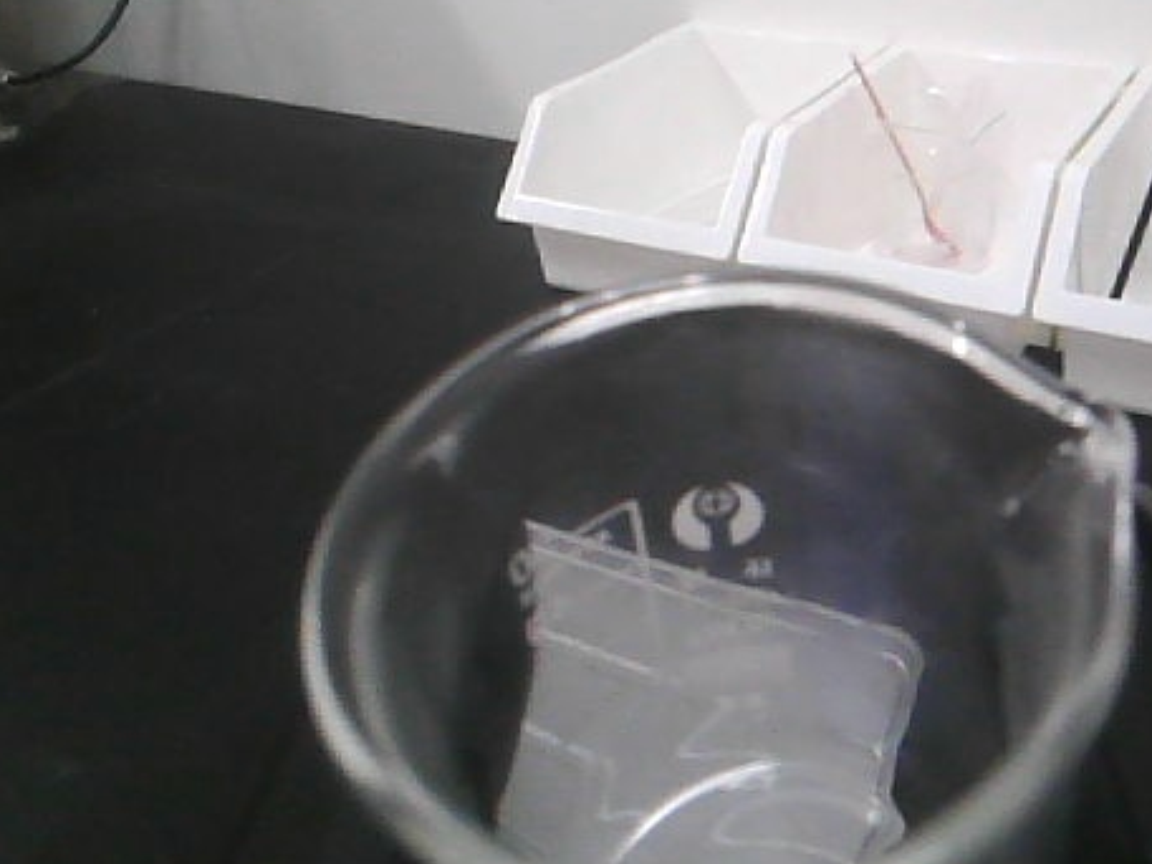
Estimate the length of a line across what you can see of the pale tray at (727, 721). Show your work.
True size ≈ 3.4 cm
Edge pixels: (532, 699), (898, 741)
Size in pixels = √((898 − 532)² + (741 − 699)²) = 368 px
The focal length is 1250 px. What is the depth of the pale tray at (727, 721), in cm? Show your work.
Depth = focal length × true size / size in pixels = 1250 × 3.4 / 368 = 11.5 cm
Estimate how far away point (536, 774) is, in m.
0.113
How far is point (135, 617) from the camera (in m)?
0.504
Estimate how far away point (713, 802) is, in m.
0.120
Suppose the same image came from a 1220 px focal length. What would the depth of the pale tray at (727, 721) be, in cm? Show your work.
Depth = focal length × true size / size in pixels = 1220 × 3.4 / 368 = 11.3 cm
